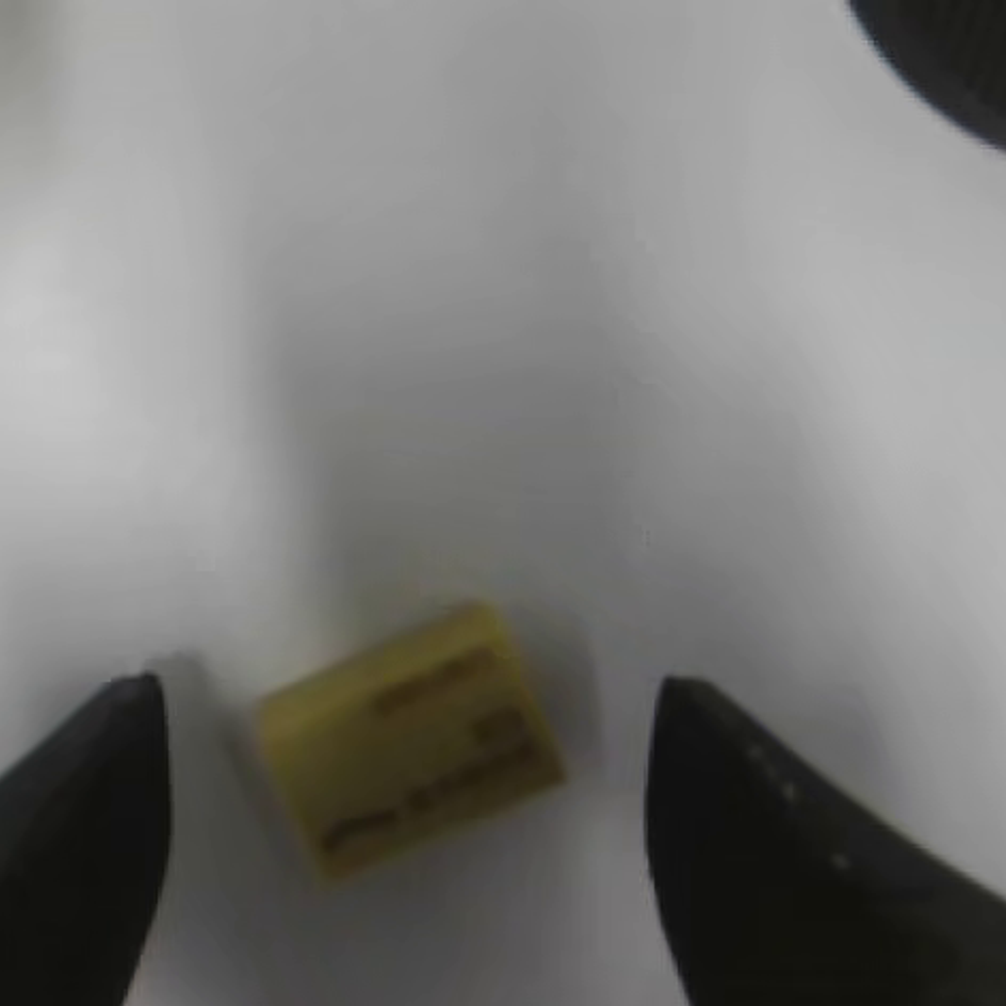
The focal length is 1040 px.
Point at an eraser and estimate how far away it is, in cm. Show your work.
Position in the image: (412, 738)
Edges: (282, 798), (529, 687)
Apparent span = sqrt((529 - 282)^2 + (798 - 687)^2) = 271 px
Physical span ≈ 3.2 cm
Depth = focal length * physical span / apparent span = 1040 * 3.2 / 271 = 12.3 cm
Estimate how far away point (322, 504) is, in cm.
12.8
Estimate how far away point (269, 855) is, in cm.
13.4
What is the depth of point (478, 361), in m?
0.13
